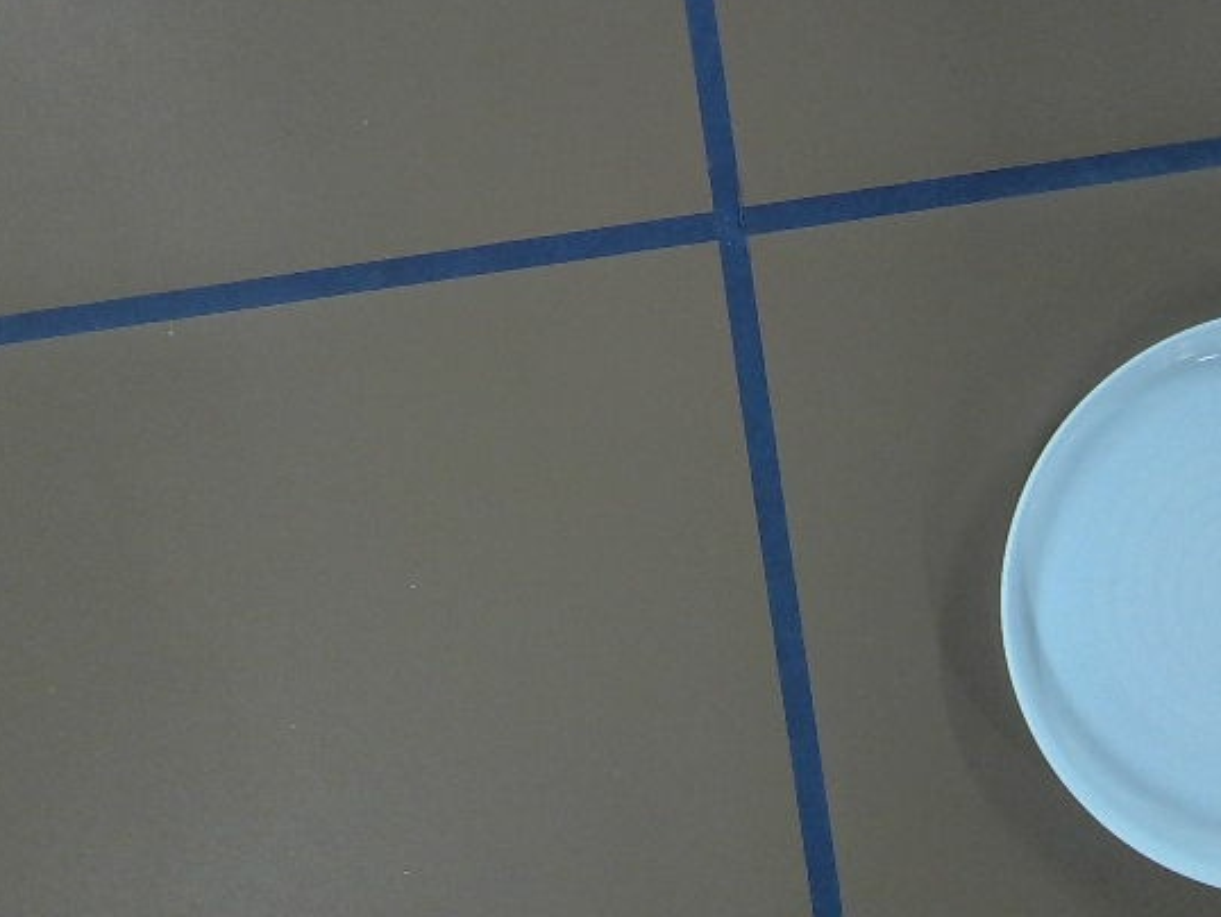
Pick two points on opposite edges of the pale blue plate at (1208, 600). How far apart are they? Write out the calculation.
True size ≈ 17.6 cm
Edge pixels: (1183, 332), (1183, 875)
Size in the image = 875 − 332 = 543 px
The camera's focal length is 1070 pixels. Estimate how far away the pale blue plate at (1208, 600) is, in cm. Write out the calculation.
Depth = focal length × true size ÷ size in the image = 1070 × 17.6 ÷ 543 = 34.7 cm
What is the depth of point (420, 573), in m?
0.372
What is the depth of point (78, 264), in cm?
38.0
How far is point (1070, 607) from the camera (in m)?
0.356
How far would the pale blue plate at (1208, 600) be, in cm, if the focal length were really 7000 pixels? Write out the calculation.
Depth = focal length × true size ÷ size in the image = 7000 × 17.6 ÷ 543 = 226.9 cm
